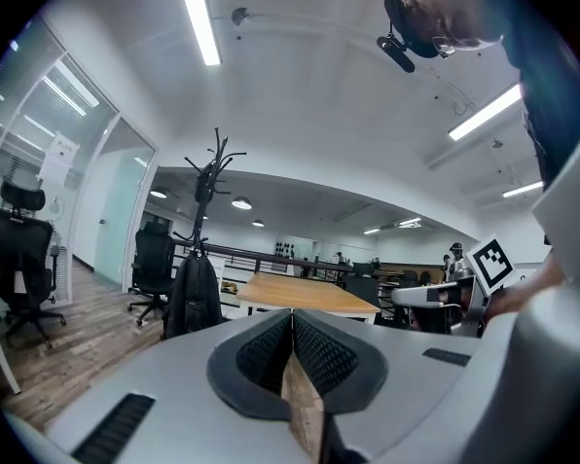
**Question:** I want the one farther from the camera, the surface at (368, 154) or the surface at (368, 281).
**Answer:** I'd go with the surface at (368, 154).

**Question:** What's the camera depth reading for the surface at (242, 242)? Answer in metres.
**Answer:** About 6.32 m from the camera.

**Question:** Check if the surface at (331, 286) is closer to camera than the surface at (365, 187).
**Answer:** Yes.

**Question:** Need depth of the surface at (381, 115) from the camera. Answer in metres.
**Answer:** It's roughly 1.97 m from the lens.

